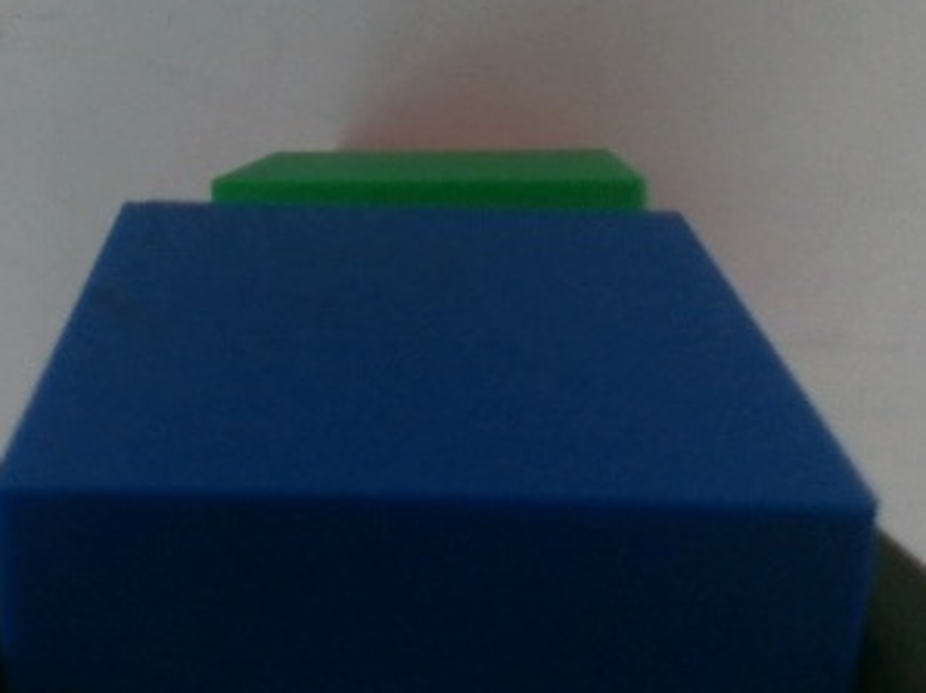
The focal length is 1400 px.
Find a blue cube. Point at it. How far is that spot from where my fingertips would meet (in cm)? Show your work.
Where the fingertips would meet: pixel (386, 557), depth ≈ 11.9 cm
Blue cube: pixel (427, 483), depth ≈ 9.1 cm
Forward = object depth - fingertip depth = 9.1 - 11.9 = -2.8 cm
Right of the fingertips ≈ 0.1 cm
Down from the fingertips ≈ -1.2 cm
Distance = sqrt(forward^2 + right^2 + down^2) = sqrt((-2.8)^2 + 0.1^2 + (-1.2)^2) = 3.0 cm
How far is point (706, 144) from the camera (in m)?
0.250
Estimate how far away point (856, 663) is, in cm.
8.8
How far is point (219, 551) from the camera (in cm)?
8.9
